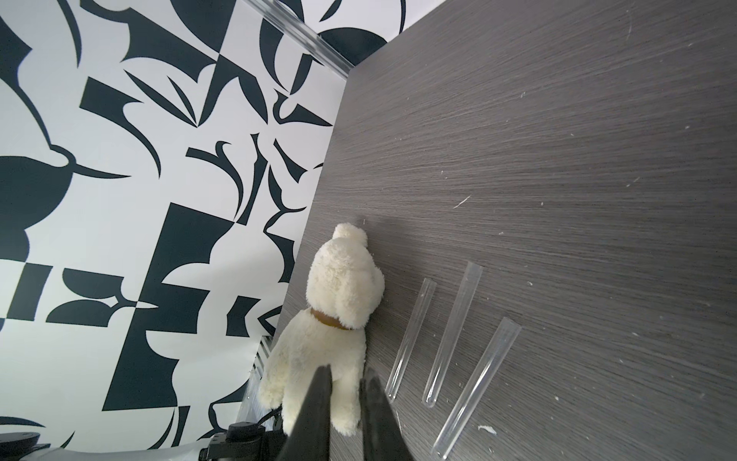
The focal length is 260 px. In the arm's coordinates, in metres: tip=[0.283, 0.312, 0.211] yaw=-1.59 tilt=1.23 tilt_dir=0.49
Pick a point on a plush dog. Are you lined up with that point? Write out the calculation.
Plush dog: at (342, 292)
Spot straight below the gripper: (566, 385)
Offset right in the picture ≈ -0.168 m
Offset up in the picture ≈ 0.089 m
Picture right, in the arm's axes = (cos(yaw), sin(yaw)) = (cos(-1.59), sin(-1.59)) = (-0.019, -1.000)
Picture up, in the arm's axes = (-sin(yaw), cos(yaw)) = (1.000, -0.019)
Move = offset right * picture right + offset up * picture up = -0.168 * (-0.019, -1.000) + 0.089 * (1.000, -0.019) = (0.092, 0.166) m
Goal = tip + move = (0.283, 0.312) + (0.092, 0.166) = (0.375, 0.478) m
Length of the move = sqrt(0.092^2 + 0.166^2) = 0.190 m
Lined up (within 0.02 m)? 0.190 >= 0.02, so no
